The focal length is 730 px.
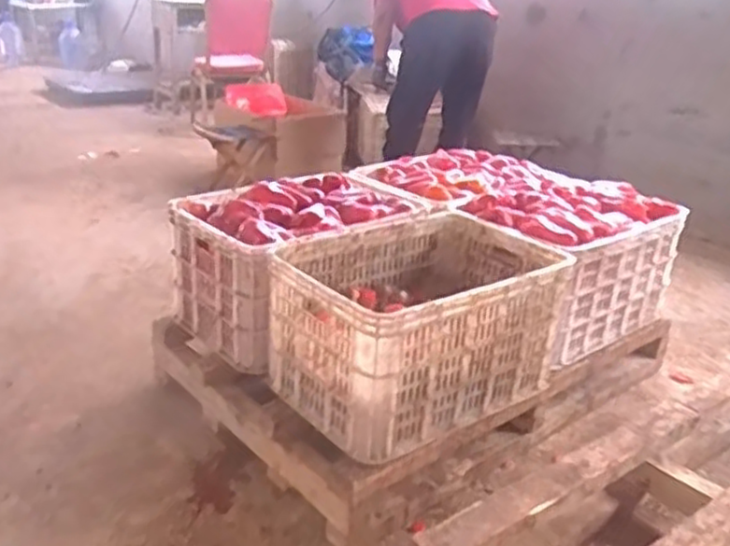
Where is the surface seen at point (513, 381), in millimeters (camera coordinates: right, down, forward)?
(296, 216, 1472)

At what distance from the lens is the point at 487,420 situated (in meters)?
1.469

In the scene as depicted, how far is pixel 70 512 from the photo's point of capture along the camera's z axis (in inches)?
53.54

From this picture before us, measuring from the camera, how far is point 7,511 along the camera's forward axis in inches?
52.85

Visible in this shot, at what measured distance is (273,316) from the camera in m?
1.431

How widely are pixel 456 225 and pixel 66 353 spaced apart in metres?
1.072

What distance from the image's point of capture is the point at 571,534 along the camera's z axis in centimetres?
132.1

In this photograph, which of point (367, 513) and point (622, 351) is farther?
point (622, 351)

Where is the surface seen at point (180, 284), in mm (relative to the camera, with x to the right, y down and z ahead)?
(-422, 26, 1669)

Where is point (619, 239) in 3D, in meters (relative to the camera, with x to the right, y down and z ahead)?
(0.561, -0.074, 1.629)

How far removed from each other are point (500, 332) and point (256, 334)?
0.501 metres

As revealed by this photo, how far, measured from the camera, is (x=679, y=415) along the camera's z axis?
4.893 feet

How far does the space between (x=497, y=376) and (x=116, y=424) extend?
0.847m

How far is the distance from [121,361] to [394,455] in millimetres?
913

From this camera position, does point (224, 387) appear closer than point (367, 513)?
No

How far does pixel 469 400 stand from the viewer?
4.610 ft

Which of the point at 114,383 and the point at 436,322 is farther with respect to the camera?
the point at 114,383

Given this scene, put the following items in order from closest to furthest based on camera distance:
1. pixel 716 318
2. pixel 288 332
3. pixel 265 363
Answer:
pixel 288 332, pixel 265 363, pixel 716 318

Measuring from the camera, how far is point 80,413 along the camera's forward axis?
1690 millimetres

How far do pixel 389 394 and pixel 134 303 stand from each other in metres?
1.260

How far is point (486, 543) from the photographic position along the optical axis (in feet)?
3.666

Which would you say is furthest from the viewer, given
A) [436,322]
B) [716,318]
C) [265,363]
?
[716,318]

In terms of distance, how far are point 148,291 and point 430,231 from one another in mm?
1068
